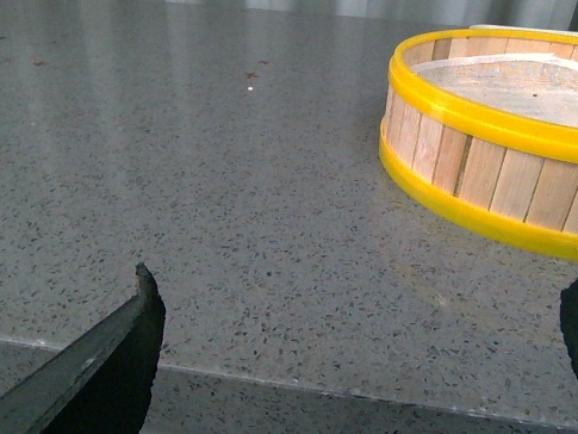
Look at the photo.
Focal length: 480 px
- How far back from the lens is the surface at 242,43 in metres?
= 0.587
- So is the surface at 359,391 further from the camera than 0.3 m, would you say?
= No.
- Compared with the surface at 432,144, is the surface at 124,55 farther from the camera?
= Yes.
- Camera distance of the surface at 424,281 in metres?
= 0.217
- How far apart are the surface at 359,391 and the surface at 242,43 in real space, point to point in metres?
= 0.508
